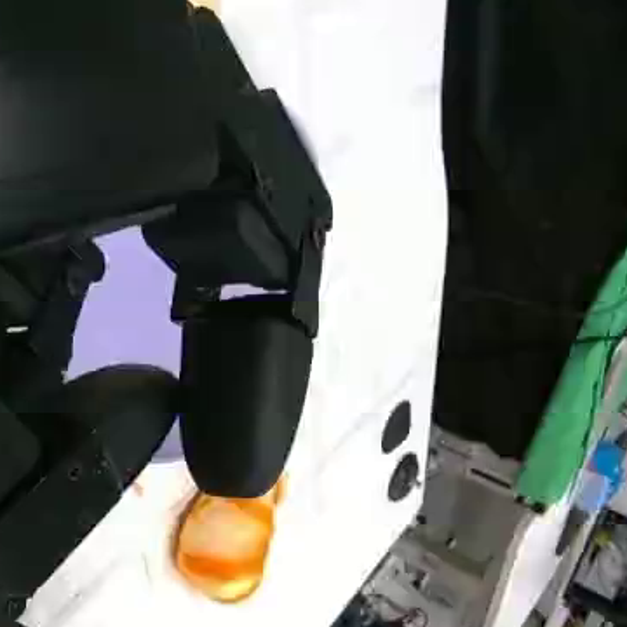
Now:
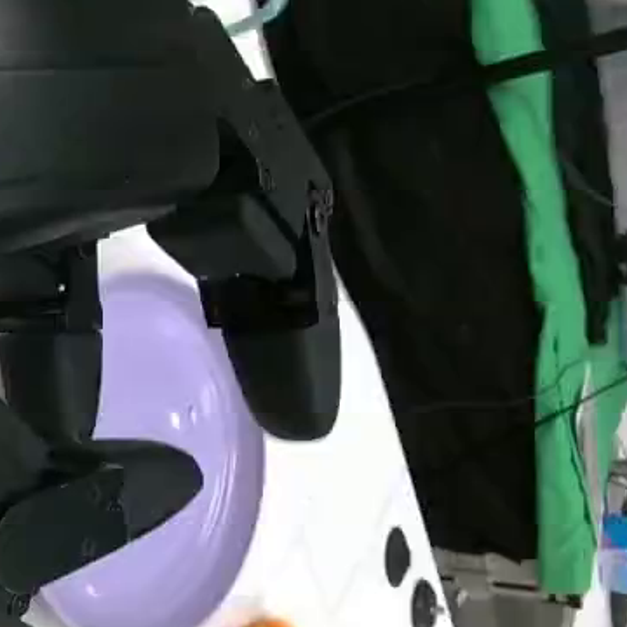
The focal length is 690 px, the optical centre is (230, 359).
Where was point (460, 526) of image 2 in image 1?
[462, 412]
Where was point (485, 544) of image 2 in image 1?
[478, 433]
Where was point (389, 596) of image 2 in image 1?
[377, 459]
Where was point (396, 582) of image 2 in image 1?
[387, 449]
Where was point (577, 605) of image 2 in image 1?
[540, 511]
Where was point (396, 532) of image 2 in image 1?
[404, 405]
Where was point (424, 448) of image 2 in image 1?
[456, 328]
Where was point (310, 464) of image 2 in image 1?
[349, 322]
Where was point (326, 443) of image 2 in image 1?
[370, 306]
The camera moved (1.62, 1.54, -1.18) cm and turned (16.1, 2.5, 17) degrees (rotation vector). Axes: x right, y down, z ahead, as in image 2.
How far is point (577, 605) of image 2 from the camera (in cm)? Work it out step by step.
Match in image 1: (540, 511)
Lens distortion: small
With the camera's turn undone = (540, 511) rotated by (-16.1, -2.5, -17) degrees = (592, 620)
Parallax in x = 592 − 577 = 15 px
Pixels from centre = 592 − 230 = 362 px
Depth = (focal length × move right − pixels from centre × move ahead) ÷ parallax = (690 × 1.62 − 362 × (-1.18)) ÷ 15 = (1117.8 − (-427.16)) ÷ 15 = 1544.96 ÷ 15 = 103.0 cm
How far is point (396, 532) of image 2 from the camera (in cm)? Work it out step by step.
Match in image 1: (404, 405)
Lens distortion: small
With the camera's turn undone = (404, 405) rotated by (-16.1, -2.5, -17) degrees = (416, 552)
Parallax in x = 416 − 396 = 20 px
Pixels from centre = 416 − 230 = 186 px
Depth = (focal length × move right − pixels from centre × move ahead) ÷ parallax = (690 × 1.62 − 186 × (-1.18)) ÷ 20 = (1117.8 − (-219.48)) ÷ 20 = 1337.28 ÷ 20 = 66.9 cm
